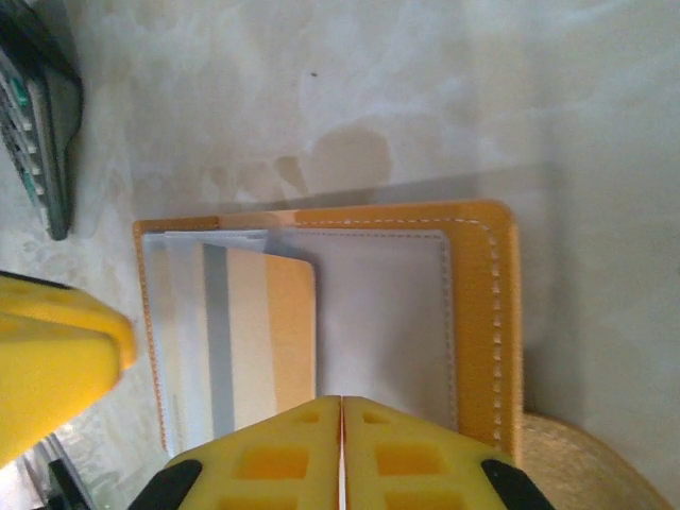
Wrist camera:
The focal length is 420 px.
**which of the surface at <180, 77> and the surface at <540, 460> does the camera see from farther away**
surface at <180, 77>

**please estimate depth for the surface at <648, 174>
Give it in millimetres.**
62

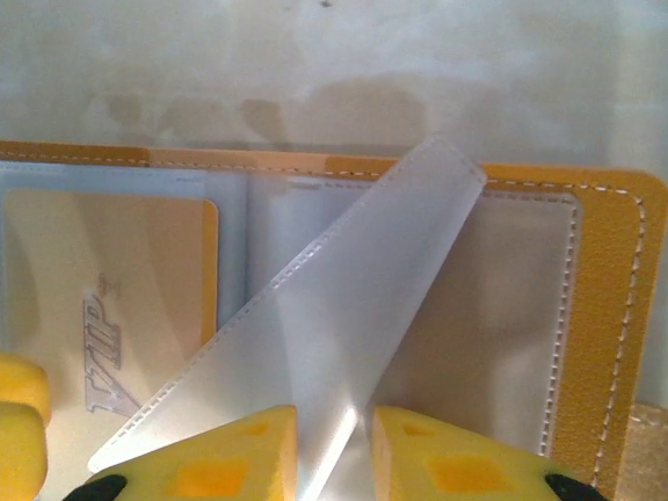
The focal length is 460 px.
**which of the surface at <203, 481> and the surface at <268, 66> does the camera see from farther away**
surface at <268, 66>

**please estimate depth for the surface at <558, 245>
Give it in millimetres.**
80

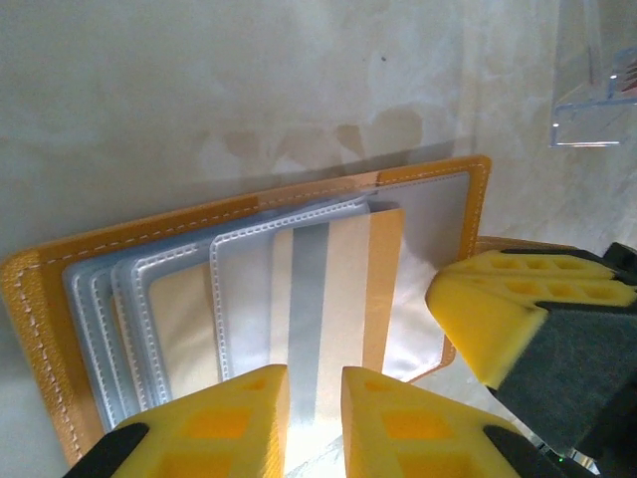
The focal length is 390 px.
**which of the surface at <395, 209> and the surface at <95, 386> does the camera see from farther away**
surface at <395, 209>

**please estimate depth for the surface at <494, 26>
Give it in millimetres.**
146

